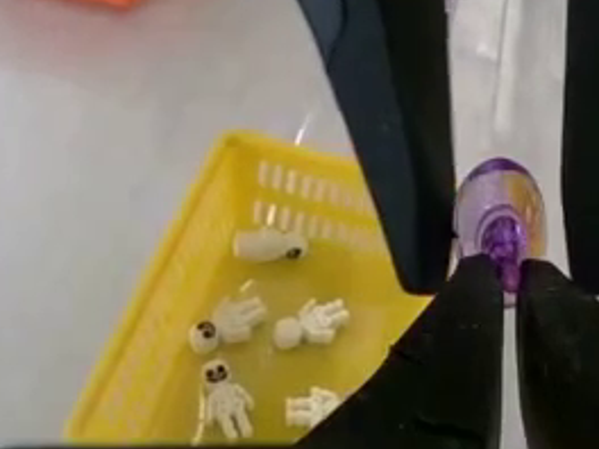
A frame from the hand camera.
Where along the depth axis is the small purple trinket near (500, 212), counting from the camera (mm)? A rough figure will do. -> 112mm
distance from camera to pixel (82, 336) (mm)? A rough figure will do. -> 345mm
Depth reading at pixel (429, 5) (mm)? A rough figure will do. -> 127mm
